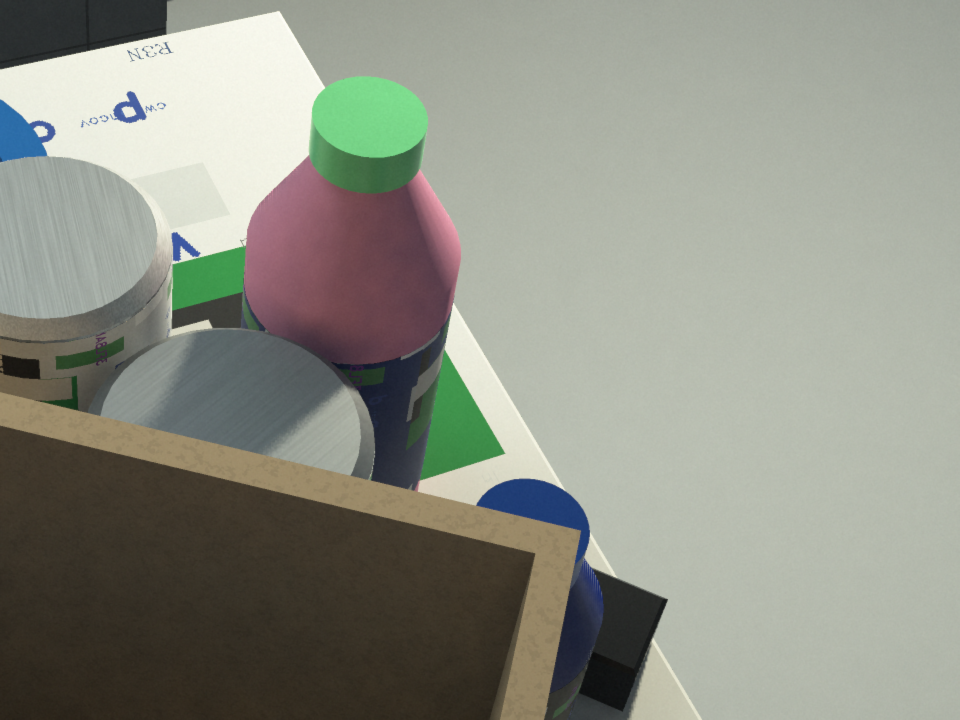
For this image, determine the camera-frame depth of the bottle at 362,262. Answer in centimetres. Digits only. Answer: 51.1
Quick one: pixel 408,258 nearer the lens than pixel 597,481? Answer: Yes.
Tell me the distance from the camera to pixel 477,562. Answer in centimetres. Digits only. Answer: 41.5
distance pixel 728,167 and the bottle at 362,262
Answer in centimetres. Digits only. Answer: 129.9
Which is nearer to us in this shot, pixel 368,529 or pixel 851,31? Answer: pixel 368,529
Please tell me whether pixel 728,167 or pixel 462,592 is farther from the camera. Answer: pixel 728,167
